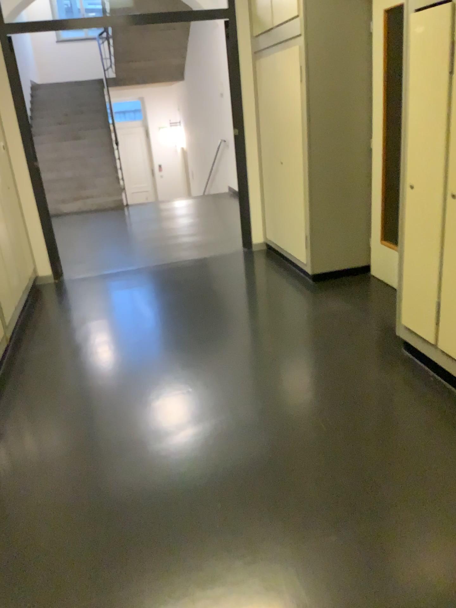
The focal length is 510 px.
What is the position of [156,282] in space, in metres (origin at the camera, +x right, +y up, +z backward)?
(-0.63, 0.13, -4.59)

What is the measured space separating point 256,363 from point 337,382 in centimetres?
51

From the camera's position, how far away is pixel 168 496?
2.06 metres

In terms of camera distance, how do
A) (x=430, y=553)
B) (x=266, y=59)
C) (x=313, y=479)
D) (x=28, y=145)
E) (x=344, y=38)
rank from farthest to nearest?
1. (x=28, y=145)
2. (x=266, y=59)
3. (x=344, y=38)
4. (x=313, y=479)
5. (x=430, y=553)

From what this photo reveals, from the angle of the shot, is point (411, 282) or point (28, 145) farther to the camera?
point (28, 145)

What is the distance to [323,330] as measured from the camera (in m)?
3.41

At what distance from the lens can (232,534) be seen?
1.84 metres

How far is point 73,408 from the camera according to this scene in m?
2.75

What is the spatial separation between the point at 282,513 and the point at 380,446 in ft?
1.87

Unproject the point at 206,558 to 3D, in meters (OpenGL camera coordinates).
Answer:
(-0.07, -0.90, -1.75)

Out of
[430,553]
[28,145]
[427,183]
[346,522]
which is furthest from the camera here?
[28,145]

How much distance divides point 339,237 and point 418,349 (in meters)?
1.53

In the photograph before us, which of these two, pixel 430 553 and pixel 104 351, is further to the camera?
pixel 104 351

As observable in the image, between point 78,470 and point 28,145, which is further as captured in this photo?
point 28,145

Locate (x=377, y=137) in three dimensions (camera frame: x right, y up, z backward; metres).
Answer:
(1.13, 1.19, -3.81)

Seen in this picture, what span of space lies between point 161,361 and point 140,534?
4.57 feet

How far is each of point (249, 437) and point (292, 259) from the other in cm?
250

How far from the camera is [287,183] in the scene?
4.32 m

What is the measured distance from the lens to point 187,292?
14.1 ft

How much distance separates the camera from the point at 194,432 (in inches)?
96.3

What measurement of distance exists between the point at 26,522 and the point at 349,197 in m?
3.16

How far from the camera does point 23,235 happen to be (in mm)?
4395

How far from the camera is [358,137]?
154 inches
